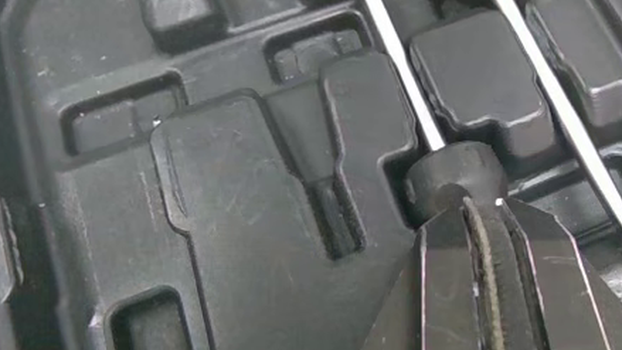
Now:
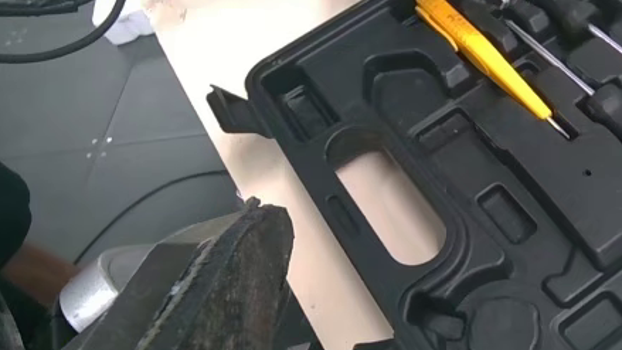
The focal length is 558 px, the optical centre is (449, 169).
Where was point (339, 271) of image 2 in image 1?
out of view
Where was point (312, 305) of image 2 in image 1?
out of view
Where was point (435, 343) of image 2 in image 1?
out of view
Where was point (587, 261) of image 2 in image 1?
out of view
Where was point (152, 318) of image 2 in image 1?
on the gripper
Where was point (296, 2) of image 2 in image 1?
out of view
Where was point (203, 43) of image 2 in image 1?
out of view
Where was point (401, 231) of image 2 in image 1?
out of view
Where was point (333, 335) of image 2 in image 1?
out of view
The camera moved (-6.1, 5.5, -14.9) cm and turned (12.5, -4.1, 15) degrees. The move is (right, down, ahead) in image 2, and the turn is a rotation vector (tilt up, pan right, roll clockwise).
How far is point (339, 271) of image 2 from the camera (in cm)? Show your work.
Match in image 1: out of view, so can't triangulate
Estimated depth: about 25.5 cm
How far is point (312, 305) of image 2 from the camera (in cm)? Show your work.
Match in image 1: out of view, so can't triangulate
Estimated depth: about 24.8 cm
